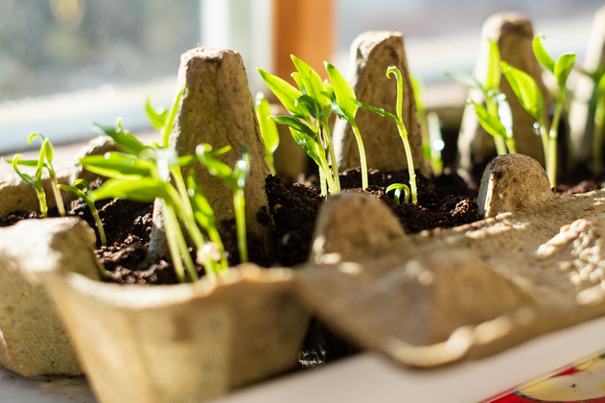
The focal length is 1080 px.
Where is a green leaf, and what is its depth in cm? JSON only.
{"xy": [132, 190], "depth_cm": 25.2}
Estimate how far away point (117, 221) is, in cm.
31.9
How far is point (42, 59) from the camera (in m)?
0.496
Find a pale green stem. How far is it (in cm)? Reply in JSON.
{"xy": [599, 133], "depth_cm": 39.0}
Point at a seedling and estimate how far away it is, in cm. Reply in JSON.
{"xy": [159, 185], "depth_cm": 25.3}
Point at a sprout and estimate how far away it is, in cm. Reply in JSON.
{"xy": [561, 82], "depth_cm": 33.7}
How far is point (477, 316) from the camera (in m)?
0.249
